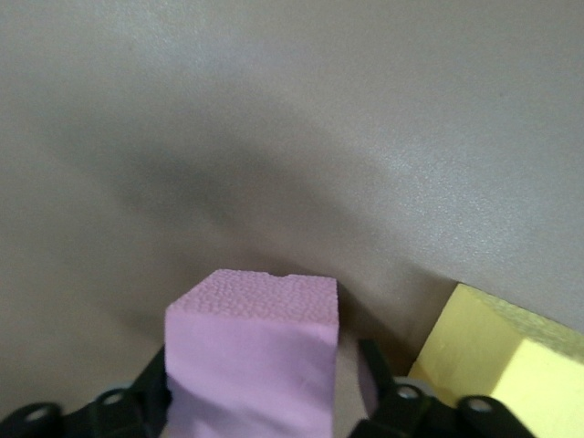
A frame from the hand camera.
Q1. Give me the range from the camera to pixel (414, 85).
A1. 15.7 cm

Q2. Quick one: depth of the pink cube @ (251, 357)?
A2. 11.3 cm

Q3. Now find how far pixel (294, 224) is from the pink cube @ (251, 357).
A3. 7.3 cm

